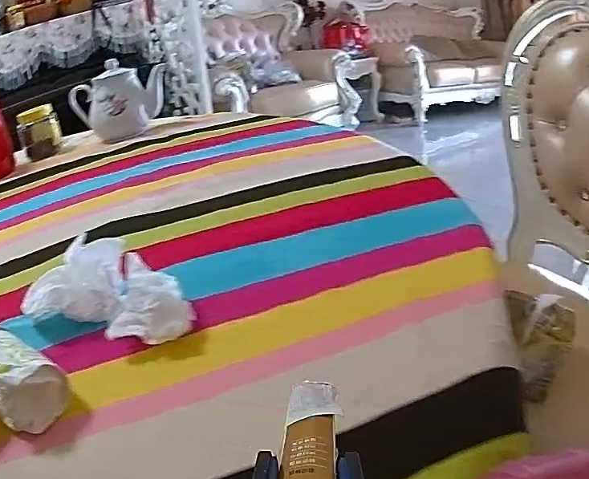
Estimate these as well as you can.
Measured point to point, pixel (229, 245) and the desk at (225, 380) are 18.8 centimeters apart.
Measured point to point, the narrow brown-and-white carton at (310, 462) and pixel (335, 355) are 19.4 centimeters apart.
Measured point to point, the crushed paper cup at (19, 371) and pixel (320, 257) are 25.7 centimeters apart.
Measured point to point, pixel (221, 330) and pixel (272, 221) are 18.8 centimeters apart.
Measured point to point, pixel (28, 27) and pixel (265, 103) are 146.9 centimeters apart.
